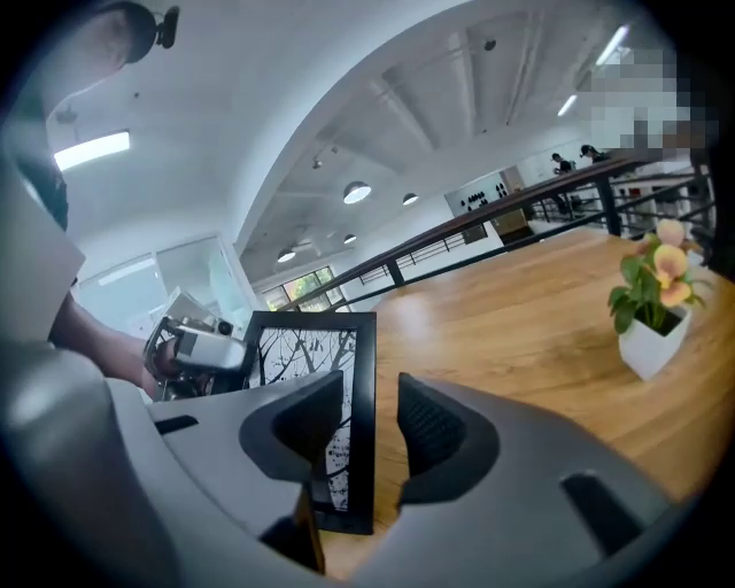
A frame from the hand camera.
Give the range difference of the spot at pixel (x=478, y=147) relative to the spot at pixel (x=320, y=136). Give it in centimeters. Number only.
138
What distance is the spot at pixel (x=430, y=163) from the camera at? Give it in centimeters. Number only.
448
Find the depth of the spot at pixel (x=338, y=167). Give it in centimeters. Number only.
338
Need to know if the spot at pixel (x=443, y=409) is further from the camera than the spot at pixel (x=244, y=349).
no
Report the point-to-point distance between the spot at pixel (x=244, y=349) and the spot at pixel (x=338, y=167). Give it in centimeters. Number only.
434
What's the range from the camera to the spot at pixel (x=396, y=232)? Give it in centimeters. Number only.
608
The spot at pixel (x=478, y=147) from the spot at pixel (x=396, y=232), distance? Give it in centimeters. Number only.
385
